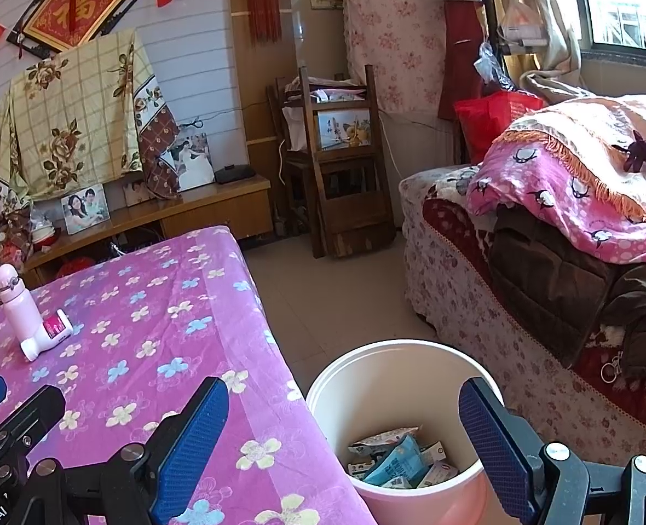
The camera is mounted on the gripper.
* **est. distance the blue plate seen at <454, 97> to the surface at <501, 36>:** no blue plate in view
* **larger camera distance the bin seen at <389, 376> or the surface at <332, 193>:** the surface at <332, 193>
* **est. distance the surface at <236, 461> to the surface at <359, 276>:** 1.24 meters
